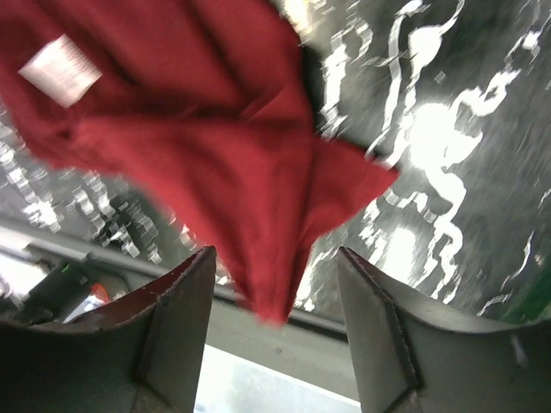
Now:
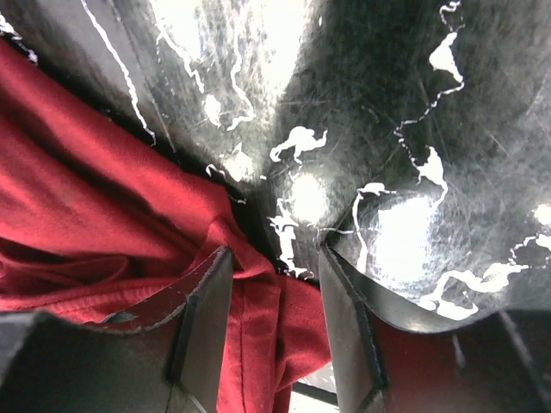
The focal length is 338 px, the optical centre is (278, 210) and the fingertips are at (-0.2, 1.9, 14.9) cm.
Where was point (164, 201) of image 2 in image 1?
[240, 44]
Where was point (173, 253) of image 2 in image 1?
[235, 100]
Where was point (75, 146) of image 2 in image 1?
out of view
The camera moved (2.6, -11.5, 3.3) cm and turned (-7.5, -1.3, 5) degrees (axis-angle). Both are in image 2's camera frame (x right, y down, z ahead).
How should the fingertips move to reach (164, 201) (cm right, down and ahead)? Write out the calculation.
Same point in image 1: (240, 44)
Lens distortion: small
Without the rotation = (240, 44) rotated by (7.5, 1.3, -5) degrees = (228, -10)
Shift in y = -10 − 201 = -211 px
Pixels from centre = -10 − 210 = -220 px
Depth = (focal length × move down − pixels from centre × move ahead) / shift = (338 × (-11.5) − (-220) × 3.3) / (-211) = (-3887 − (-726)) / (-211) = -3161 / (-211) = 15.0 cm
Right of the camera = (x − centre x) × depth / focal length = (164 − 278) × 15.0 / 338 = -5.1 cm
Down from the camera = (y − centre y) × depth / focal length = (201 − 210) × 15.0 / 338 = -0.4 cm
Offset = (right, down, depth) − fingertips = (-5.1, -0.4, 15.0) − (-0.2, 1.9, 14.9) = (-4.9, -2.3, 0.1) cm
Between the fingers? no
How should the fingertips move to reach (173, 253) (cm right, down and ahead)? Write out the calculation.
Same point in image 1: (235, 100)
Lens distortion: small
Without the rotation = (235, 100) rotated by (7.5, 1.3, -5) degrees = (229, 53)
Shift in y = 53 − 253 = -200 px
Pixels from centre = 53 − 210 = -157 px
Depth = (focal length × move down − pixels from centre × move ahead) / shift = (338 × (-11.5) − (-157) × 3.3) / (-200) = (-3887 − (-518.1)) / (-200) = -3368.9 / (-200) = 16.8 cm
Right of the camera = (x − centre x) × depth / focal length = (173 − 278) × 16.8 / 338 = -5.2 cm
Down from the camera = (y − centre y) × depth / focal length = (253 − 210) × 16.8 / 338 = 2.1 cm
Offset = (right, down, depth) − fingertips = (-5.2, 2.1, 16.8) − (-0.2, 1.9, 14.9) = (-5.0, 0.2, 1.9) cm
Between the fingers? no
